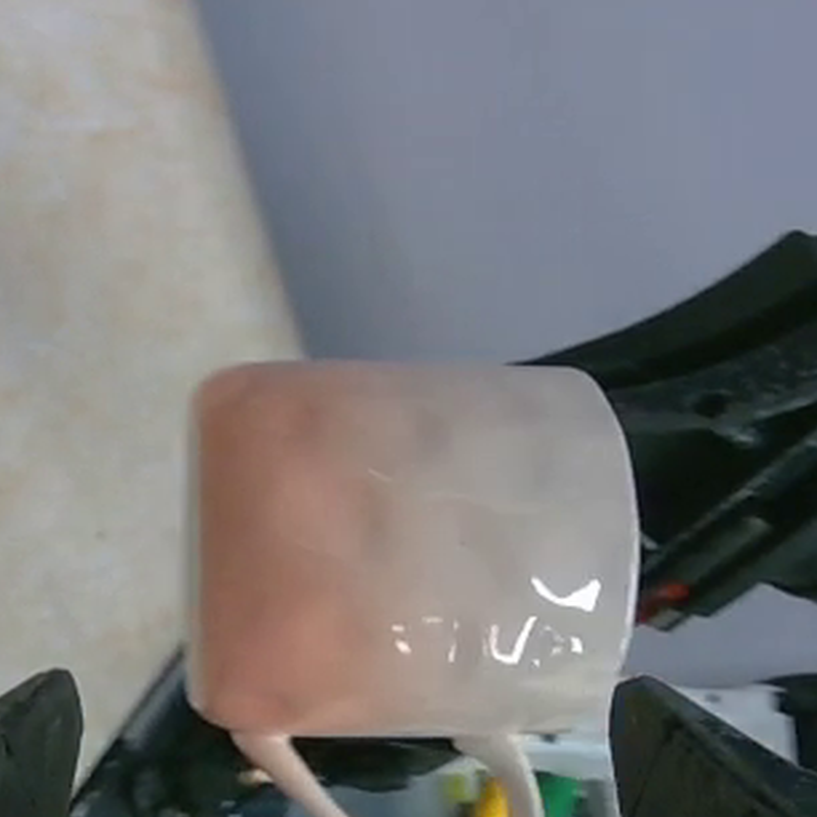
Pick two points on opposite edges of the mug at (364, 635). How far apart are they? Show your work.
Physical size ≈ 8.8 cm
Opposite edges: (191, 633), (626, 640)
Size in the image = √((626 - 191)² + (640 - 633)²) = 435 px
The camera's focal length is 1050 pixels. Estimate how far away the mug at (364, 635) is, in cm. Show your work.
Depth = focal length × physical size / size in the image = 1050 × 8.8 / 435 = 21.2 cm
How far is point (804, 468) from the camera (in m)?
0.27
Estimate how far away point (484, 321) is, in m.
0.75
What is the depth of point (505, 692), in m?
0.21
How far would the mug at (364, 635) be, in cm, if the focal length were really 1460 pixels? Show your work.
Depth = focal length × physical size / size in the image = 1460 × 8.8 / 435 = 29.5 cm
